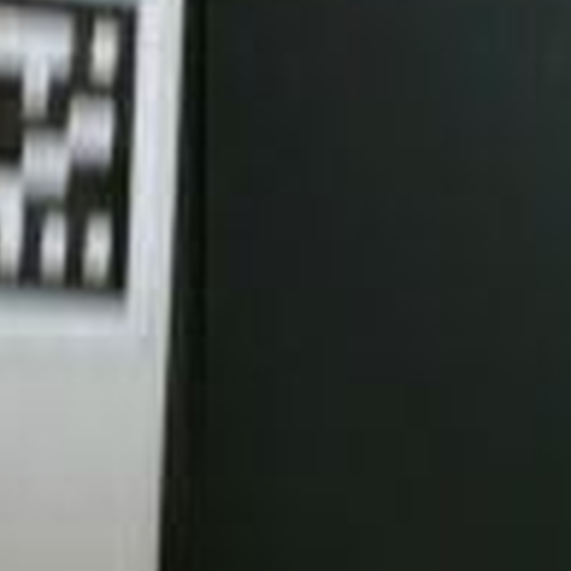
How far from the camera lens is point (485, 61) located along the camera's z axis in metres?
0.145

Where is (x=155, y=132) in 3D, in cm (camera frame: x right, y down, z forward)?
(-1.4, -1.0, 10.3)

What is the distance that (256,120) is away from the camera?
13.9cm

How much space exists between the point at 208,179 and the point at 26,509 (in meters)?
0.044

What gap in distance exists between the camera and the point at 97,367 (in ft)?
0.346

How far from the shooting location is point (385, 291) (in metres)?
0.147

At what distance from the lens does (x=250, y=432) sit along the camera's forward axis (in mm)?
147

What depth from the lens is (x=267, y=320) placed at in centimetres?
14.4

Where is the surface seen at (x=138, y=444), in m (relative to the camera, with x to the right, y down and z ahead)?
(-0.017, 0.011, 0.108)

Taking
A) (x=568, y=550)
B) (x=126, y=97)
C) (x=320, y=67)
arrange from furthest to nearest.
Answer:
(x=568, y=550) > (x=320, y=67) > (x=126, y=97)

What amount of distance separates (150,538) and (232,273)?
0.037 meters

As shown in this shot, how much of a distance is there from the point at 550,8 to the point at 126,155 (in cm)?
7.3

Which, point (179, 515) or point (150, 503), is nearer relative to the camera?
point (150, 503)

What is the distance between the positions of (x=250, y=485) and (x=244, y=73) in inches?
1.46

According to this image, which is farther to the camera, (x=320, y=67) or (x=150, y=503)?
(x=320, y=67)

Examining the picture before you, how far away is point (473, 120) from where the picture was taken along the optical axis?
14.6 centimetres

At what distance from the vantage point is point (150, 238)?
0.105 meters

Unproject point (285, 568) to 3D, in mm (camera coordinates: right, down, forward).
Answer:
(0, 25, 152)

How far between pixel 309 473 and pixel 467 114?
4.0cm

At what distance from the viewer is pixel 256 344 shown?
0.145 metres

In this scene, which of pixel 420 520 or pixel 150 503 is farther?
pixel 420 520

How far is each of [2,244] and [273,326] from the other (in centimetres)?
5.3

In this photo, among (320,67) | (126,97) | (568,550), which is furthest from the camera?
(568,550)
